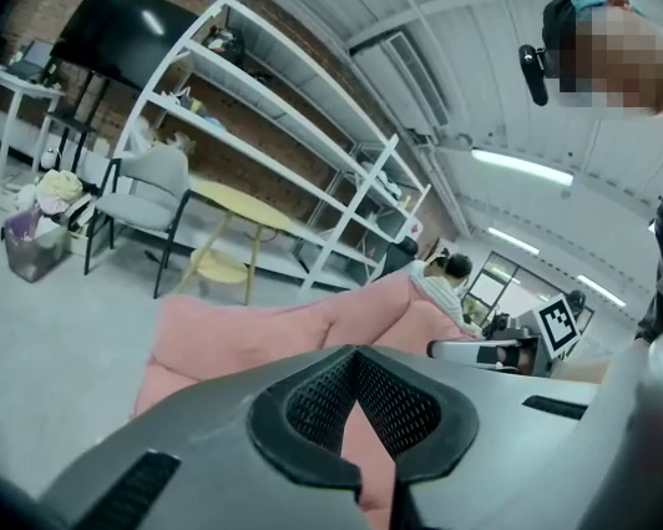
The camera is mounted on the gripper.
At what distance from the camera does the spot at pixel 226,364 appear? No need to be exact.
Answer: around 36 cm
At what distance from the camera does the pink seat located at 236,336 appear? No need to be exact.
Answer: around 38 cm
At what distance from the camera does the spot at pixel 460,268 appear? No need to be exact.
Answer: around 116 cm
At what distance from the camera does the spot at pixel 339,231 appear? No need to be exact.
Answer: around 196 cm
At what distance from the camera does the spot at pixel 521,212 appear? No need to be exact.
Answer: around 242 cm
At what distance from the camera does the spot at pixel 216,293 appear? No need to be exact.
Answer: around 127 cm
